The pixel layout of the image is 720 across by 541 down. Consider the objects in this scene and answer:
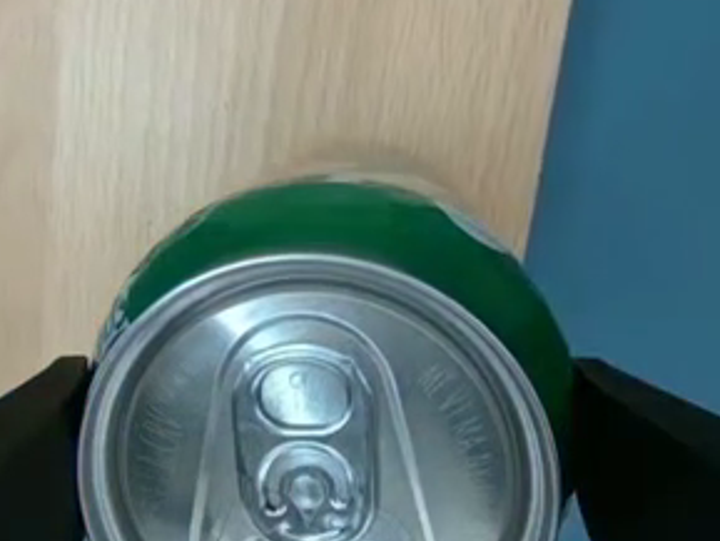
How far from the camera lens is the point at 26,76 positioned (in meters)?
0.193

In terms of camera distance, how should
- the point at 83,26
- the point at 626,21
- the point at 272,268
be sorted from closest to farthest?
1. the point at 272,268
2. the point at 83,26
3. the point at 626,21

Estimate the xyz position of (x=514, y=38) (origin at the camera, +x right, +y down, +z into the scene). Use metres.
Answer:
(0.035, -0.054, 0.191)

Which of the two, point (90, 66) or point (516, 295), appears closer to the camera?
point (516, 295)

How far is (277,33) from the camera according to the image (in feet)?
0.624

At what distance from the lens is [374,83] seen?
194 mm

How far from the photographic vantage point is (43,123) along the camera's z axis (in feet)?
0.643

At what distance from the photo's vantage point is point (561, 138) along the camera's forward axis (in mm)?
244

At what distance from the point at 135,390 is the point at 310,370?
0.063 ft

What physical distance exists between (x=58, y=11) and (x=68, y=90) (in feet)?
0.064

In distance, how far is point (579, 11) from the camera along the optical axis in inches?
9.26

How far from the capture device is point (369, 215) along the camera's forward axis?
0.298 feet

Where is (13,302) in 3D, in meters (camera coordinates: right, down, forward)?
(-0.095, 0.009, 0.210)

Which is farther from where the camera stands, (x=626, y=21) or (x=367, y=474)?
(x=626, y=21)

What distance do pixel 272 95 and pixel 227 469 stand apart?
124 millimetres

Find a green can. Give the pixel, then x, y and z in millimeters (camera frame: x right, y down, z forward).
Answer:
(322, 452), at (-4, 20, 88)

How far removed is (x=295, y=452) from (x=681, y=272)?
0.196 metres

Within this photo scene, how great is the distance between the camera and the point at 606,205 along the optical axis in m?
0.249
